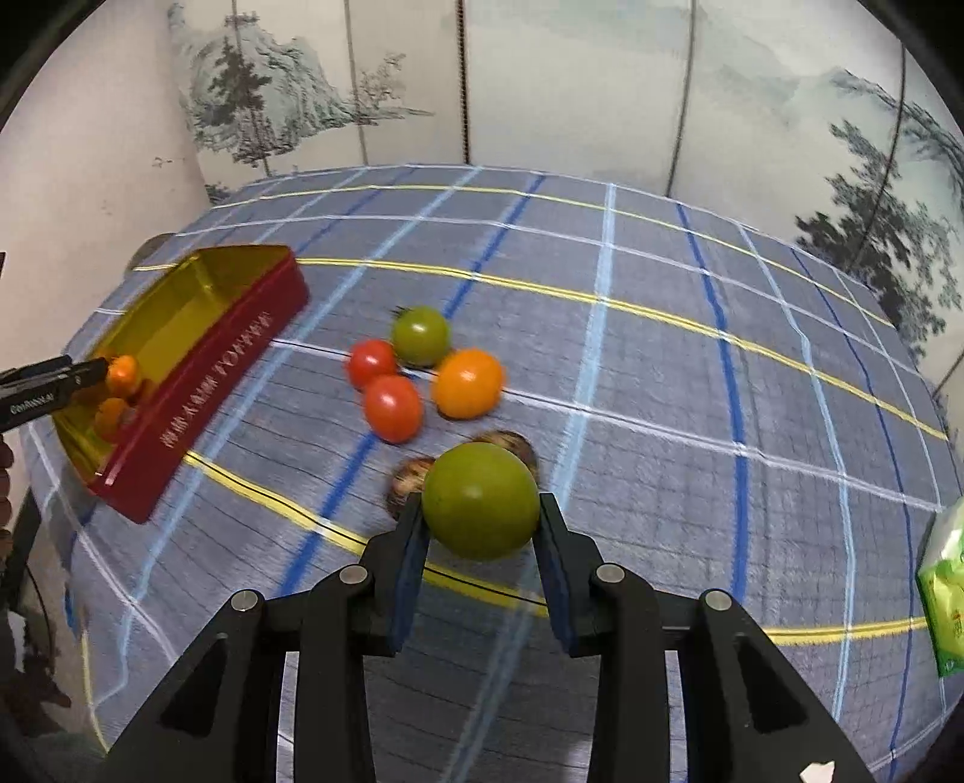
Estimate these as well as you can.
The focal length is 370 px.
direction to move the tin near (x=199, y=386) to reach the orange fruit near (x=469, y=383), left or right: right
the depth move for the blue-grey checked cloth near (x=663, y=386) to reach the green round fruit near (x=479, y=509), relative to the camera, is closer
If the blue-grey checked cloth near (x=663, y=386) were picked up and set down at the tin near (x=199, y=386), it would have traveled across the image to the left.
For the green tomato near (x=420, y=335) to get to the blue-grey checked cloth near (x=663, y=386), it must be dragged across the image to the right.
